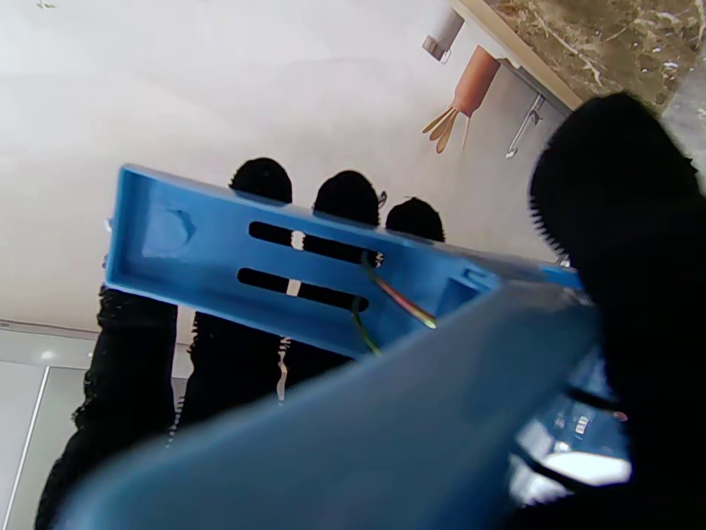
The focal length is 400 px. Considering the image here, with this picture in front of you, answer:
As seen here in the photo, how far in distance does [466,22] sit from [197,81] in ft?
1.467

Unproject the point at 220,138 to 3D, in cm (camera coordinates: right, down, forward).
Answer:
(-18.2, -17.2, 53.1)

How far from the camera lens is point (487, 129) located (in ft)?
2.550

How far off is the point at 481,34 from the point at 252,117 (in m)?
0.417

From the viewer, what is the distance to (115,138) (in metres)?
0.466

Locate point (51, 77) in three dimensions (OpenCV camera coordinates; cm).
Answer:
(-33.6, -21.0, 40.9)

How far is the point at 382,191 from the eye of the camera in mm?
699

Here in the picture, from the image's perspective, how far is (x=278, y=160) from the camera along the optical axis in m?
0.584

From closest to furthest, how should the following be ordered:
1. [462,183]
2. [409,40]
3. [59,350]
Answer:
[59,350] → [409,40] → [462,183]

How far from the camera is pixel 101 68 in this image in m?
0.432

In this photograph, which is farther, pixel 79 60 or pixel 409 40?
pixel 409 40

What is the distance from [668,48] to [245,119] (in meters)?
0.504

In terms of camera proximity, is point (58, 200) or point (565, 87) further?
point (565, 87)

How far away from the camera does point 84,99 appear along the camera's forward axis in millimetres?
434

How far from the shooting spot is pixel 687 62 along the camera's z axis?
49.6cm

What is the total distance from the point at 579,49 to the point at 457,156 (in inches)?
9.47

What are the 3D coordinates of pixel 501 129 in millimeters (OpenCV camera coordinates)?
(278, -258, 797)

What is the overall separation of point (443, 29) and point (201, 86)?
0.398 metres

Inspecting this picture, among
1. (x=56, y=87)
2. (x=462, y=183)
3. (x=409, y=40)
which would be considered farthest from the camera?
(x=462, y=183)

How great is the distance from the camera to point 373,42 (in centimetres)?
59.9

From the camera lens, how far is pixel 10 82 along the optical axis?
1.283 ft

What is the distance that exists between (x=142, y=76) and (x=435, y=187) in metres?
0.511
